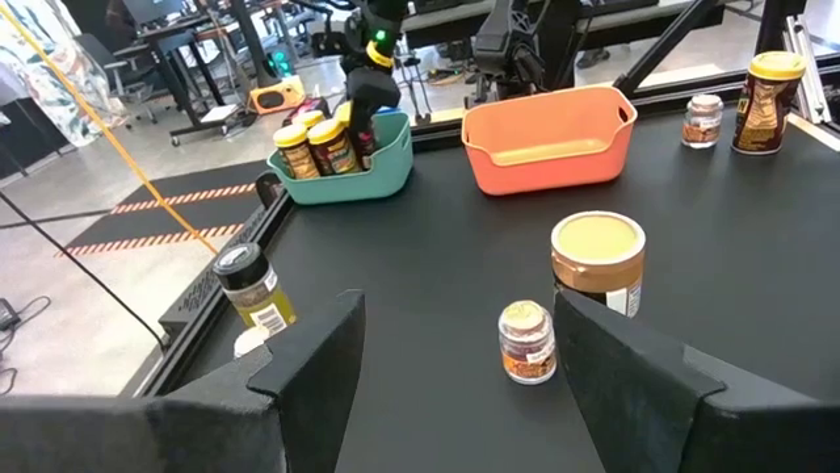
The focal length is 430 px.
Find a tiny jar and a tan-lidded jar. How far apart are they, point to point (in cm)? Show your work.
Tiny jar: pixel (526, 330), depth ≈ 30.5 cm
Tan-lidded jar: pixel (596, 237), depth ≈ 28.6 cm
Difference in the image plane ≈ 7.9 cm
Depth difference = 30.5 - 28.6 = 1.9 cm
Distance = √(difference in the image plane² + depth difference²) = √(7.9² + 1.9²) = 8.1 cm
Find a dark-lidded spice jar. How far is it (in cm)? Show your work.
Position in the image: (328, 133)
Edges: (322, 123), (342, 174)
Size in pixels = √((342 - 322)² + (174 - 123)²) = 55 px
Physical size ≈ 7.7 cm
Distance = focal length × physical size / size in pixels = 430 × 7.7 / 55 = 60.2 cm
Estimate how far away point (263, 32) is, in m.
4.22
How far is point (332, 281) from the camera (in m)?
0.49
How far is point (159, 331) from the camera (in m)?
1.87
